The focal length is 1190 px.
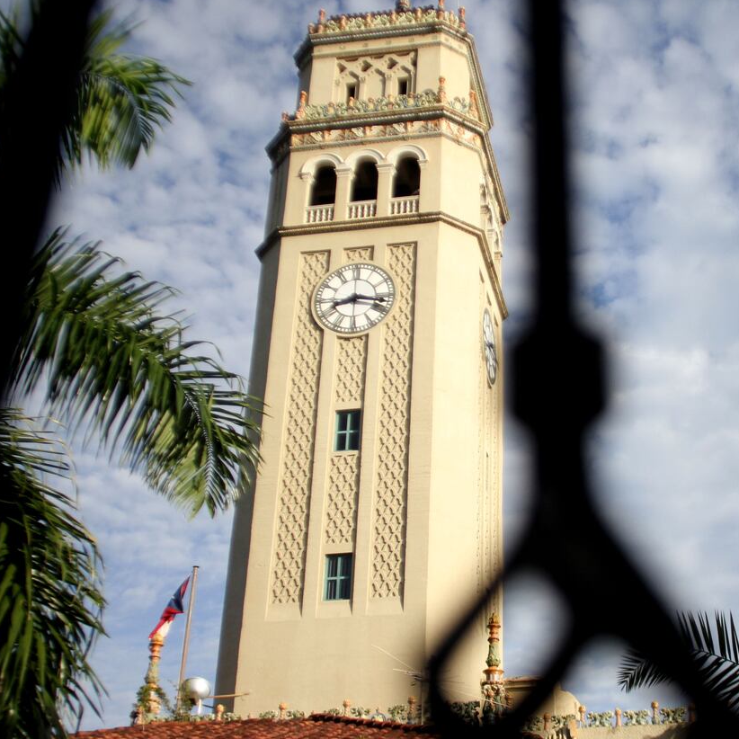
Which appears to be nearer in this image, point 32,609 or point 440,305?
point 32,609

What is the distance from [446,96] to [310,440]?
39.4 feet

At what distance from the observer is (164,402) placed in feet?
27.6

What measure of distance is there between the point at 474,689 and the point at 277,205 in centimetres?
3344

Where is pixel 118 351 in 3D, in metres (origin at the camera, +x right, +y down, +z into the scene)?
(-1.76, -0.13, 8.34)

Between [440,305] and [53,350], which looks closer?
[53,350]

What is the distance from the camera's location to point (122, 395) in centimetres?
833

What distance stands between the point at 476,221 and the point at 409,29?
766 centimetres

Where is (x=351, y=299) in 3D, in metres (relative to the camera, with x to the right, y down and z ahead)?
(-0.49, -1.94, 33.23)

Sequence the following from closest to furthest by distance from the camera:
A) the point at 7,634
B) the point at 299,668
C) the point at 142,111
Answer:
the point at 7,634, the point at 142,111, the point at 299,668

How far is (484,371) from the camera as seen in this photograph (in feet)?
108

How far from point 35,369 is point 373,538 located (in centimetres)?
2200

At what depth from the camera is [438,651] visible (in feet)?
5.14

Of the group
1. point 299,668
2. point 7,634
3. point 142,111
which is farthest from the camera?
point 299,668

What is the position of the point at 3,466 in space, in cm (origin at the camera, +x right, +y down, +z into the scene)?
(-234, 62, 758)

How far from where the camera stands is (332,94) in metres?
37.5

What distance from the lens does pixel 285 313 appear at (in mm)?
33218

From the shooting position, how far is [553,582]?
1471 mm

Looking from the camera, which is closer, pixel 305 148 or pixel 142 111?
pixel 142 111

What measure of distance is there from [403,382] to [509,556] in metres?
30.0

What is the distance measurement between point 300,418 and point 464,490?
4.71m

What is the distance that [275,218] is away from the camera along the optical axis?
35.6 metres

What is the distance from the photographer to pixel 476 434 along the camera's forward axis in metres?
31.9
